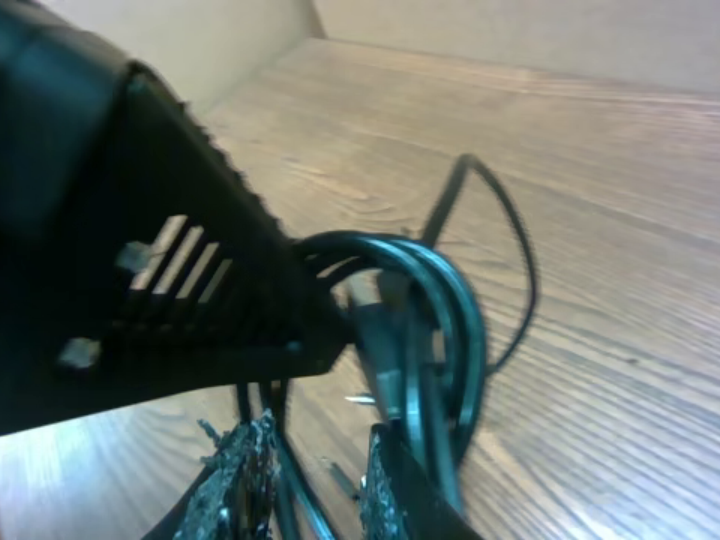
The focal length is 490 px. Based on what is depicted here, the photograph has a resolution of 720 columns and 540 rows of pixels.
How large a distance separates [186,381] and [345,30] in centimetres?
84.4

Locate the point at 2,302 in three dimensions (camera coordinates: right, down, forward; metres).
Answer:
(-0.053, 0.005, 0.068)

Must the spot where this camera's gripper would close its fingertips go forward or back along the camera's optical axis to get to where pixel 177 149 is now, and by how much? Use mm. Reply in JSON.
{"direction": "back", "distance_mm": 22}

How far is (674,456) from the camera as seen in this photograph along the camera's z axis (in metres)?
0.289

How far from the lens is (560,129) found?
0.504m

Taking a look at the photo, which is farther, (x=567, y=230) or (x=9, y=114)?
(x=567, y=230)

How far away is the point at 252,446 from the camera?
0.256 ft

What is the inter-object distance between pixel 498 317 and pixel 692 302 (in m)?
0.125

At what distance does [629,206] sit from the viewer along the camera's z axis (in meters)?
0.414

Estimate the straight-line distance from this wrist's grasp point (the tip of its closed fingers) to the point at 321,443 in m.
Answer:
0.285

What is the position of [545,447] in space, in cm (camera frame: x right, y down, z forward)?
(11.5, 11.1, 31.3)

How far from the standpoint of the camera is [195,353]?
0.332 ft

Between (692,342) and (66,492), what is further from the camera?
(66,492)

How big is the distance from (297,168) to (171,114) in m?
0.566

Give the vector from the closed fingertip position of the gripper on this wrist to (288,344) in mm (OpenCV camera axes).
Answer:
(-10, -16, 22)

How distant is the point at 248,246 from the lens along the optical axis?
92mm

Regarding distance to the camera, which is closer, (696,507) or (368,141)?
(696,507)

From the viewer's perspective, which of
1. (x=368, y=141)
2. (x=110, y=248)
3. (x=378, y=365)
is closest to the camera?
(x=110, y=248)

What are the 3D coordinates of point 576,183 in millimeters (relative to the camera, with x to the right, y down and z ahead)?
(193, -77, 449)

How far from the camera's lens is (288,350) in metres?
0.115

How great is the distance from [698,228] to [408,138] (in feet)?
1.008

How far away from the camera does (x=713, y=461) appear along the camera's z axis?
0.282 metres

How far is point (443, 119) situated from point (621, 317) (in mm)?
326

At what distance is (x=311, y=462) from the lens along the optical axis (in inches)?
13.99

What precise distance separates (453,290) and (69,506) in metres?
0.440

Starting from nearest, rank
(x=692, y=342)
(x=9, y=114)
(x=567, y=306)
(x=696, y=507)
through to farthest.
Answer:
(x=9, y=114), (x=696, y=507), (x=692, y=342), (x=567, y=306)

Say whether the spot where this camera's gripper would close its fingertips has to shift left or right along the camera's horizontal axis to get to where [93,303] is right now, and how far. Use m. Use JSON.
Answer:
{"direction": "left", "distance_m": 0.037}
